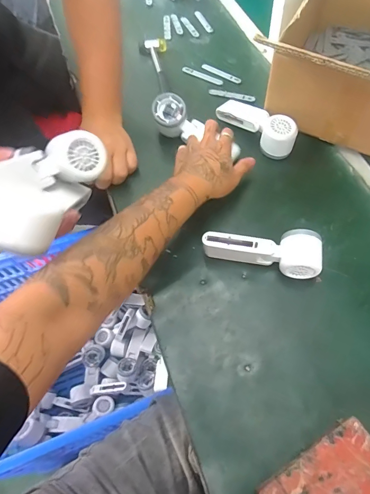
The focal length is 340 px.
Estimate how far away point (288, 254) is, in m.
0.46
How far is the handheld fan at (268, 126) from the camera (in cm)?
60.9
